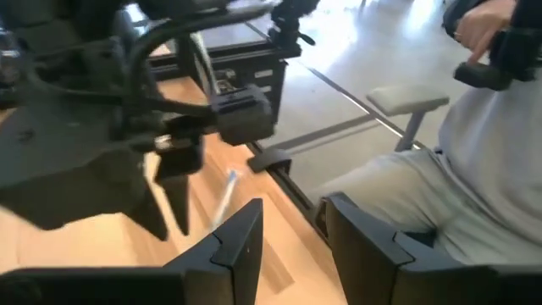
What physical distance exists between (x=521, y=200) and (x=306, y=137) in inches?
52.91

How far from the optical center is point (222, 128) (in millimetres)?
158

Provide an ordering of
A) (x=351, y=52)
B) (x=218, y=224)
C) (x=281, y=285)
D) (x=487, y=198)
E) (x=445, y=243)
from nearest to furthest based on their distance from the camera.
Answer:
(x=281, y=285), (x=218, y=224), (x=487, y=198), (x=445, y=243), (x=351, y=52)

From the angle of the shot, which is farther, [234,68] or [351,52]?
[351,52]

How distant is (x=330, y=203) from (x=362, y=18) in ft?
15.14

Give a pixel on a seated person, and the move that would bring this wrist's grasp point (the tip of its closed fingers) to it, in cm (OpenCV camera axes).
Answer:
[457,152], offset (40.4, -2.4, 49.9)

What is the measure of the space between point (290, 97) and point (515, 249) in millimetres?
1795

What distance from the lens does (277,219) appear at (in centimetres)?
31.9

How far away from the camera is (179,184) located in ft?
0.59

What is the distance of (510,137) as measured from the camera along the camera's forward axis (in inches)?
19.30

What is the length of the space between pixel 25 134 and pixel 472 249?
2.361 ft

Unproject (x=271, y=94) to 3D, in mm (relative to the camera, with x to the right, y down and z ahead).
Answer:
(-3, -151, 684)

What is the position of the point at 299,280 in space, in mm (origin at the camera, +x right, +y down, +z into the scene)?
(26, 124, 269)

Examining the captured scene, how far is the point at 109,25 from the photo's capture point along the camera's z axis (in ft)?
0.43

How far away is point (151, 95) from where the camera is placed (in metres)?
0.15

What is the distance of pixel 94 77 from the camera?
0.436 feet

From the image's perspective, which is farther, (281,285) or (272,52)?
(272,52)

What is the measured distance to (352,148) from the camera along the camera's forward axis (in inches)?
69.47
